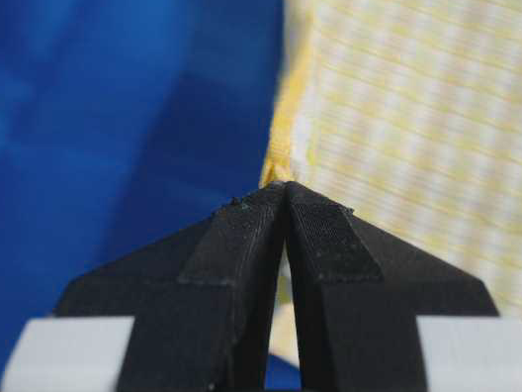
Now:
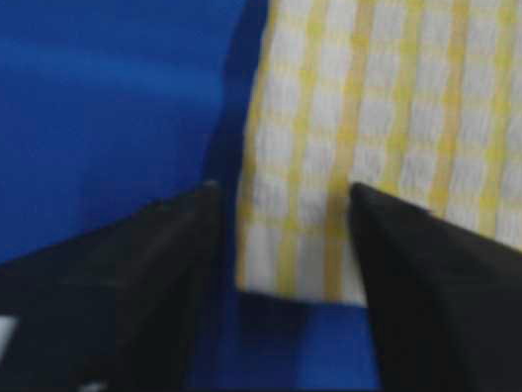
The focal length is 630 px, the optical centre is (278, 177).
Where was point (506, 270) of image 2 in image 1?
on the gripper
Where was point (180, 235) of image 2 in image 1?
on the gripper
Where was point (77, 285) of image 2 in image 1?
on the gripper
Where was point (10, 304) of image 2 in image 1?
on the gripper
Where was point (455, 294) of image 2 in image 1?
on the gripper
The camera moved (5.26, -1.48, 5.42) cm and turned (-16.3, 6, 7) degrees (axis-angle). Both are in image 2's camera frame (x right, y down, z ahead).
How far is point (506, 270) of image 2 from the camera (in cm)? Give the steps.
Same point in image 1: it moves with the camera, so can't triangulate
Depth by eye ≈ 10.1 cm
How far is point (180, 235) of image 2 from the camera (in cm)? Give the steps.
Same point in image 1: it moves with the camera, so can't triangulate
Depth by eye ≈ 13.6 cm
